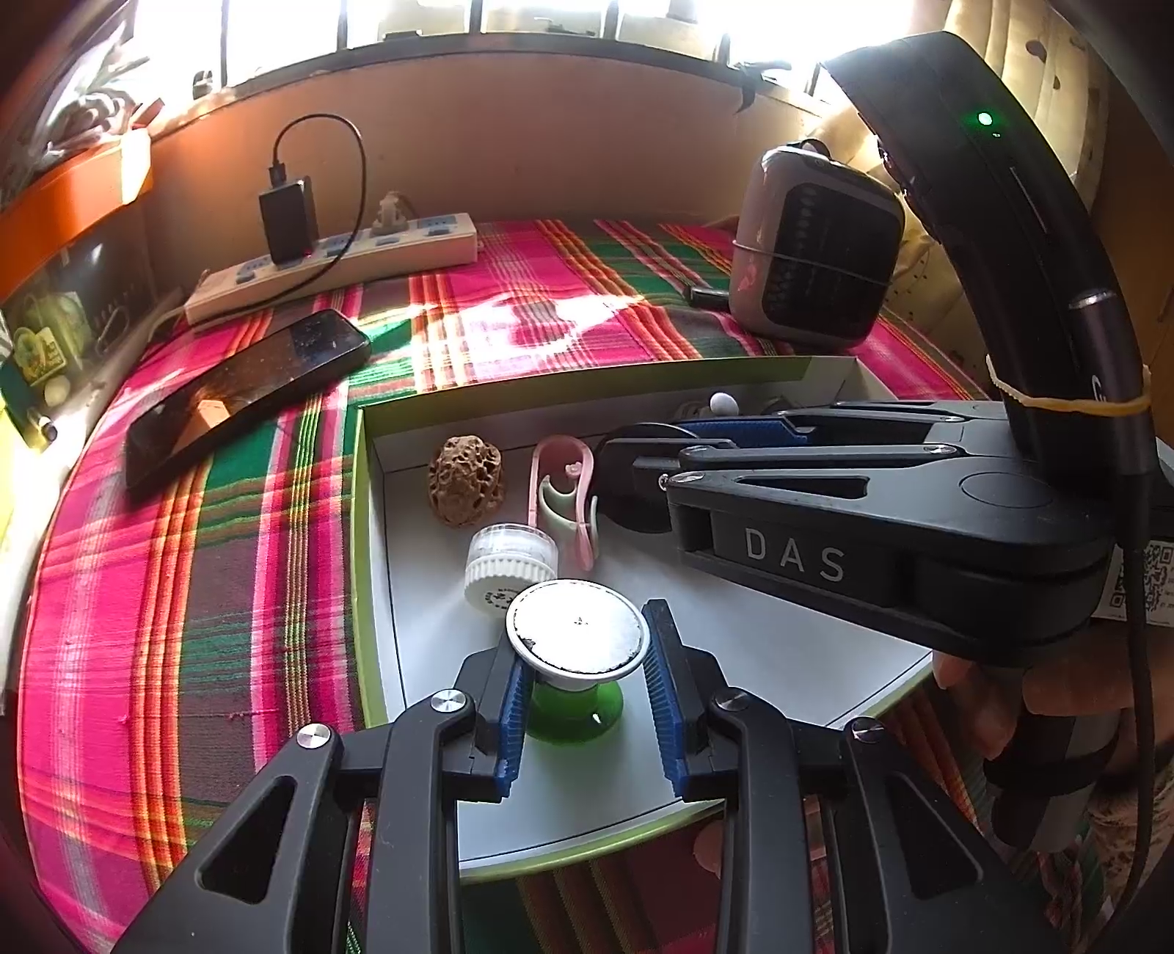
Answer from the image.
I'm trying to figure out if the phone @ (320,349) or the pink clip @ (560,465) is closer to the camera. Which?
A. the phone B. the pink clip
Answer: B.
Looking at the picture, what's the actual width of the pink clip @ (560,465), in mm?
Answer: 19mm
